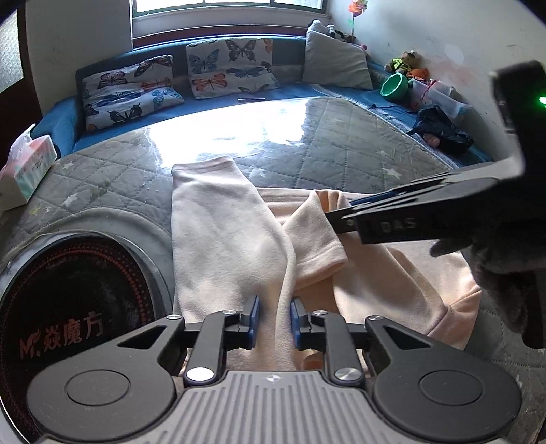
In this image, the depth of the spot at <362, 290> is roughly 16.1 centimetres.
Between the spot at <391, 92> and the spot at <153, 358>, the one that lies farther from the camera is the spot at <391, 92>.
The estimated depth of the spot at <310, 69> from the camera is 162.9 centimetres.
